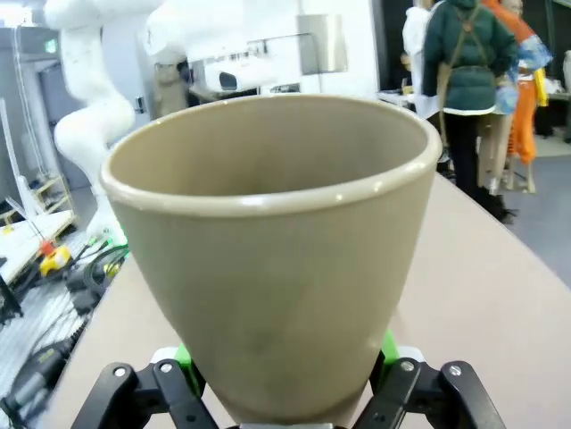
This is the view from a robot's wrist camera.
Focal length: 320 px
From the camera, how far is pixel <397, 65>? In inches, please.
about 134.9 in
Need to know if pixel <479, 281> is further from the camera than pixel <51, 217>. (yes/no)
no
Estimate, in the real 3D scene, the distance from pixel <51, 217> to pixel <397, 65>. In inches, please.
about 149.2 in
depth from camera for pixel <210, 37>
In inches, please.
about 14.4 in
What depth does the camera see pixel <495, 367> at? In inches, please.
about 9.0 in
